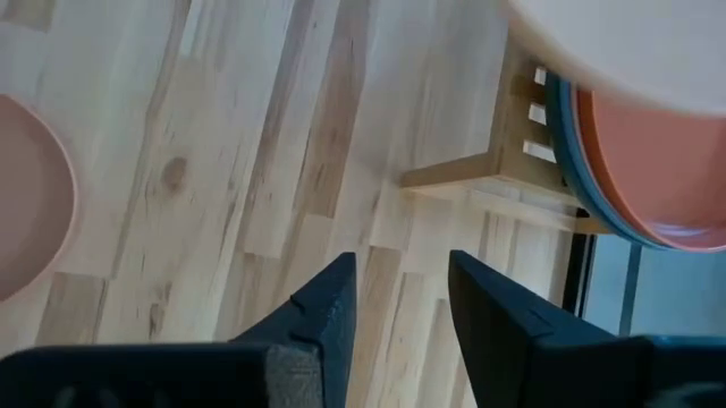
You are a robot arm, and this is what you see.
Would the blue plate at <560, 119> be too far for the gripper if its fingertips can move just 40 centimetres? (yes/no) No.
To open up space between the gripper and the pale pink plate at <39, 200>, which way should the gripper move sideways? right
The blue plate at <560, 119> is the goal: which vertical direction on screen gets the pale pink plate at <39, 200> there? up
